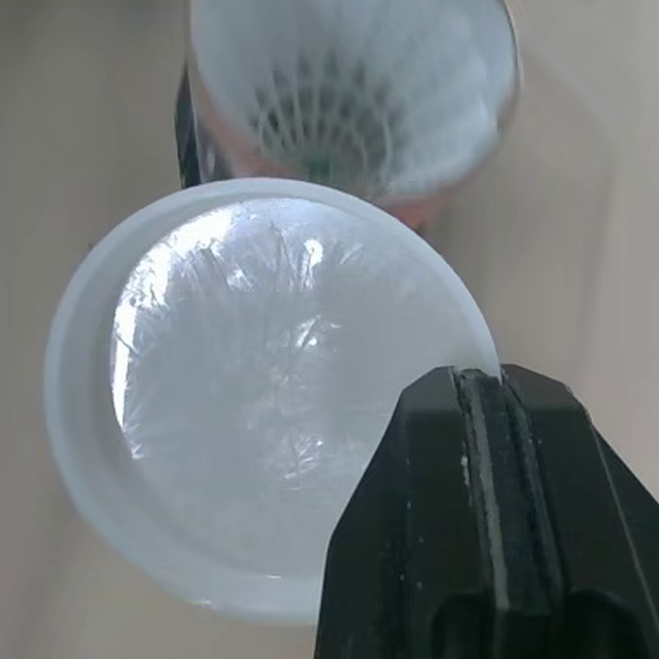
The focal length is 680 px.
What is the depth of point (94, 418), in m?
0.11
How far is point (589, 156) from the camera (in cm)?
30.8
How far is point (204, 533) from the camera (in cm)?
11.1
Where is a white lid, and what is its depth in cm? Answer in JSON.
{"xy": [240, 337], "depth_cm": 11.1}
